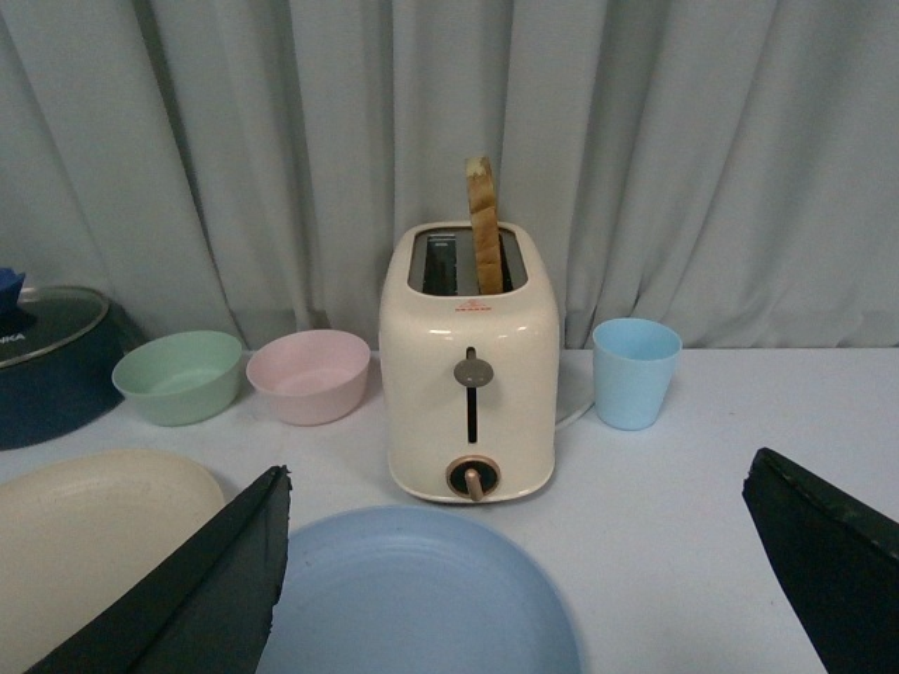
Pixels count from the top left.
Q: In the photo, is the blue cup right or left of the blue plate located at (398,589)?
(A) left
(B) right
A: B
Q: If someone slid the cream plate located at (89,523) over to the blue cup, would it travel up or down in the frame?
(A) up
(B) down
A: A
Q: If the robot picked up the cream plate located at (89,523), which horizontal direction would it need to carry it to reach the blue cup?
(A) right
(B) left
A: A
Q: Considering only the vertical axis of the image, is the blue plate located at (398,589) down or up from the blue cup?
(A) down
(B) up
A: A
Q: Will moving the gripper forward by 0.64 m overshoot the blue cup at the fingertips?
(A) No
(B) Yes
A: B
